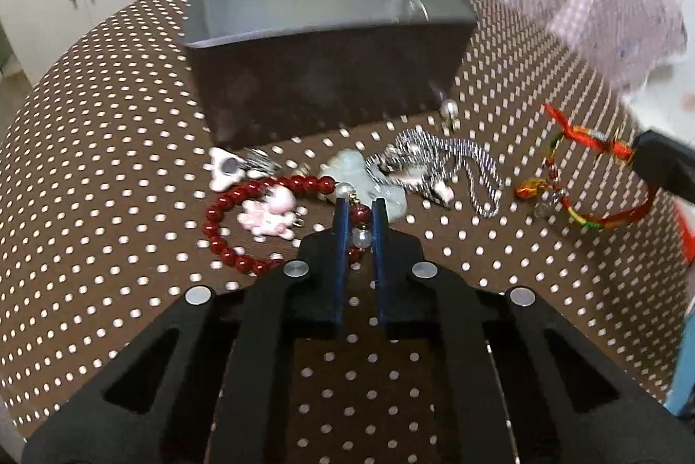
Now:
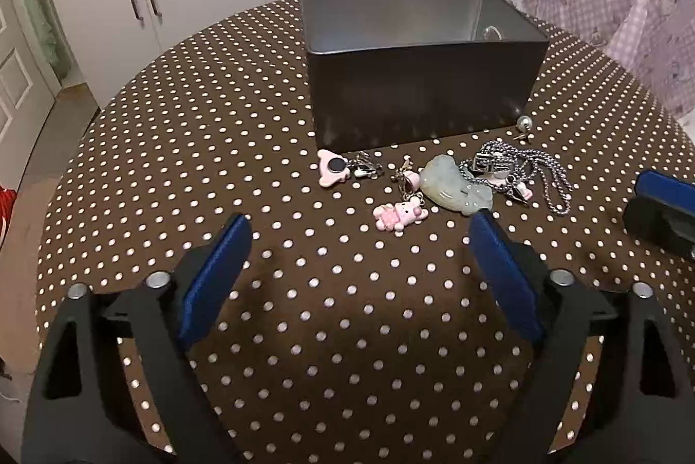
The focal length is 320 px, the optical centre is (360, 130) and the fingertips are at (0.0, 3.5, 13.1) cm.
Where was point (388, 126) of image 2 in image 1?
[289, 118]
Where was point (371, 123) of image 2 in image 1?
[270, 116]
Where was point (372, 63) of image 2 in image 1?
[266, 52]
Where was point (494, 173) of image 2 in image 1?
[409, 170]
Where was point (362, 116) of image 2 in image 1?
[260, 108]
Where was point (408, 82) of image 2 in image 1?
[311, 70]
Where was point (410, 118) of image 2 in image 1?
[315, 107]
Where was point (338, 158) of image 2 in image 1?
[232, 157]
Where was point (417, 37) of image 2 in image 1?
[331, 16]
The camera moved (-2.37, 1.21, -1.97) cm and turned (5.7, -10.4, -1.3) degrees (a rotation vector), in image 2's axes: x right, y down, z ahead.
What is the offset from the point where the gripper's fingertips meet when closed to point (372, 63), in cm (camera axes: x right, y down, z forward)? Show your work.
Same point in image 1: (266, 52)
Lens distortion: too large to triangulate
Depth by eye ≈ 14.6 cm
Right of the camera = (x - centre x) * depth / focal length = (372 - 360) * 14.6 / 320 = 0.5 cm
Down from the camera = (y - centre y) * depth / focal length = (63 - 130) * 14.6 / 320 = -3.1 cm
From the fingertips = (right, down, depth) - fingertips = (0.5, -3.1, 14.6) - (0.0, 3.5, 13.1) = (0.5, -6.6, 1.5) cm
Would closing now pinch that exact spot? no
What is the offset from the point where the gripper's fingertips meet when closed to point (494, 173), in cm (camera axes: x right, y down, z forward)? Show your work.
Same point in image 1: (409, 170)
Lens distortion: small
Without the rotation = (409, 170) rotated by (-5.7, 10.4, 1.3) degrees = (471, 207)
Parallax in y = 207 - 173 = 34 px
Pixels from centre = 207 - 130 = 77 px
Depth = (focal length * move down - pixels from centre * move ahead) / parallax = (320 * 1.21 - 77 * (-1.97)) / 34 = (387.2 - (-151.69)) / 34 = 538.89 / 34 = 15.8 cm
Right of the camera ≈ 7.2 cm
Down from the camera ≈ 2.3 cm
From the fingertips = (right, down, depth) - fingertips = (7.2, 2.3, 15.8) - (0.0, 3.5, 13.1) = (7.2, -1.2, 2.7) cm
Would closing now pinch that exact spot? no
